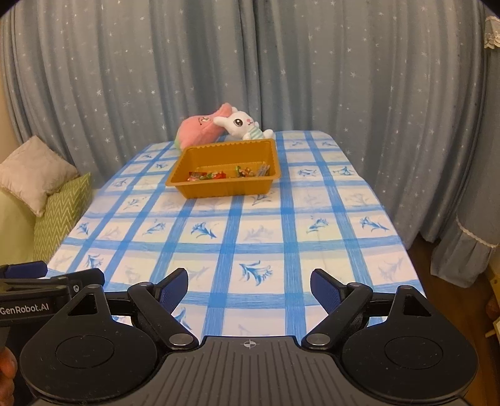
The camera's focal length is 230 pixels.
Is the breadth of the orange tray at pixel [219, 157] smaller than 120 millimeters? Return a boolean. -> False
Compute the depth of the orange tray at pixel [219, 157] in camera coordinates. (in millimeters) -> 673 millimeters.
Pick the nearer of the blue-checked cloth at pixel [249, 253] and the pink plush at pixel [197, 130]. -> The blue-checked cloth.
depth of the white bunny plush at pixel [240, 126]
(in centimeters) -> 69.6 centimeters.
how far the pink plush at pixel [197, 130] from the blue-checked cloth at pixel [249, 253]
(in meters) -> 0.507 meters.
